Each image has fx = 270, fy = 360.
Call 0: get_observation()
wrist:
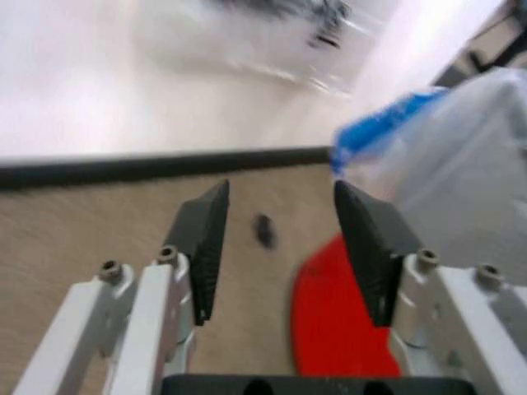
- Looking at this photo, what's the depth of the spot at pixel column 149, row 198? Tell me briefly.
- Roughly 475 millimeters.
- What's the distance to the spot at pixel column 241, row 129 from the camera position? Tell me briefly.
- Looks like 489 millimeters.
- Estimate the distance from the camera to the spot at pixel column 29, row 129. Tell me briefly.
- Maybe 332 millimeters.
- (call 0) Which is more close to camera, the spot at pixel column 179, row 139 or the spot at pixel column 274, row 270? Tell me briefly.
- the spot at pixel column 179, row 139
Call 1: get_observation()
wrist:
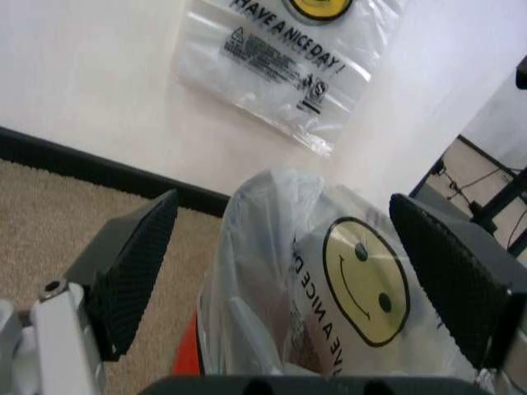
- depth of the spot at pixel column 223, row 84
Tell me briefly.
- Close to 434 millimeters.
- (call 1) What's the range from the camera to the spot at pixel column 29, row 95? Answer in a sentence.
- I'd estimate 412 millimeters.
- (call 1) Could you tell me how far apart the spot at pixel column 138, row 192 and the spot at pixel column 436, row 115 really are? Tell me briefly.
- roughly 665 millimeters
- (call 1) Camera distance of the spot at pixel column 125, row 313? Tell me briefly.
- 81 millimeters, roughly.
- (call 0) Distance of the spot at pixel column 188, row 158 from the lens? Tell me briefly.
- 484 millimeters or so.
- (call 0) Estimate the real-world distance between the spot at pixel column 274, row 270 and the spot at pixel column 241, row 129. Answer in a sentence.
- It's about 214 millimeters.
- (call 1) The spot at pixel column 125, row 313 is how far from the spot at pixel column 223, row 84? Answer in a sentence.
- I get 391 millimeters.
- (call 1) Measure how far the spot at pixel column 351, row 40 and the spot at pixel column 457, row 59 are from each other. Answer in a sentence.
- It comes to 266 millimeters.
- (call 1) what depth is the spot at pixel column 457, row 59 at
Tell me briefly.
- Around 538 millimeters.
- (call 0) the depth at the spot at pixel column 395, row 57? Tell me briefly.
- Roughly 510 millimeters from the viewpoint.
